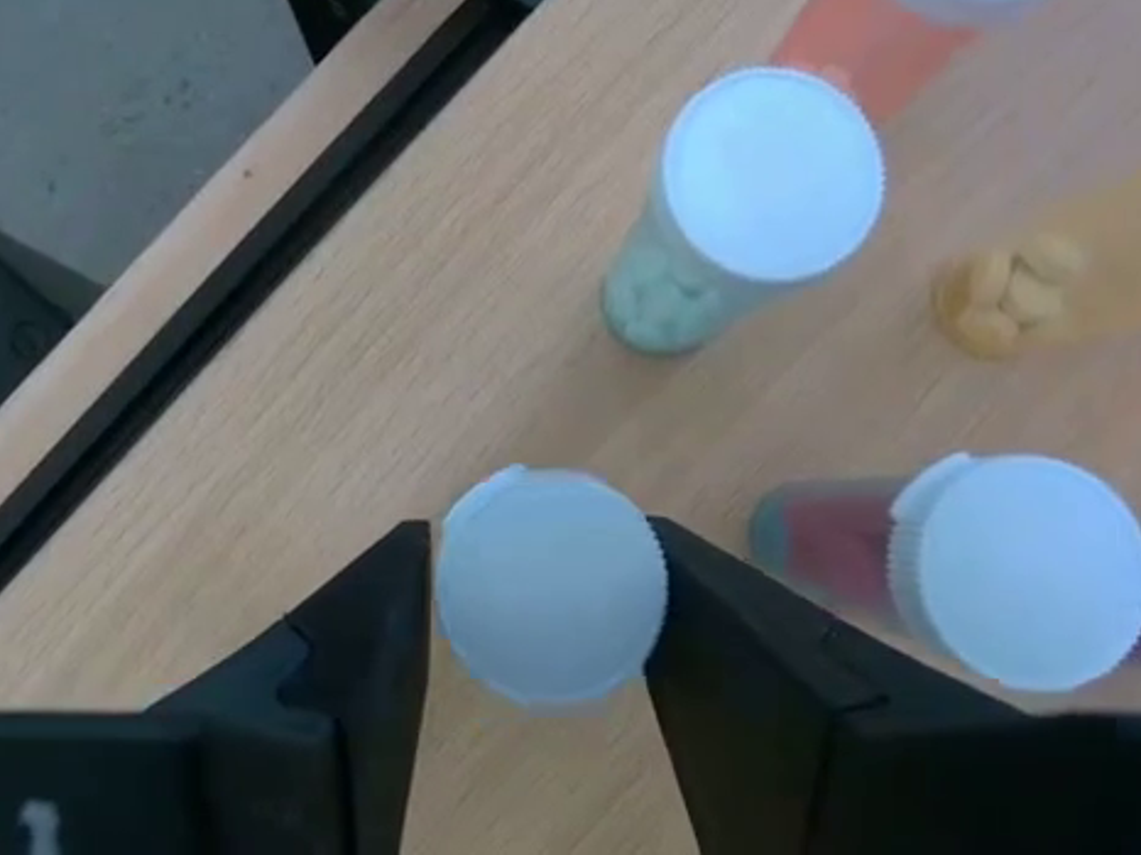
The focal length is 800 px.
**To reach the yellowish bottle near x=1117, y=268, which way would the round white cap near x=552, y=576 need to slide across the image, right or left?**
right

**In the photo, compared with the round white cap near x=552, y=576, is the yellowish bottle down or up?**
up

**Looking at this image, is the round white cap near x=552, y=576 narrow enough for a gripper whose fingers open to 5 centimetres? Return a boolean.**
true

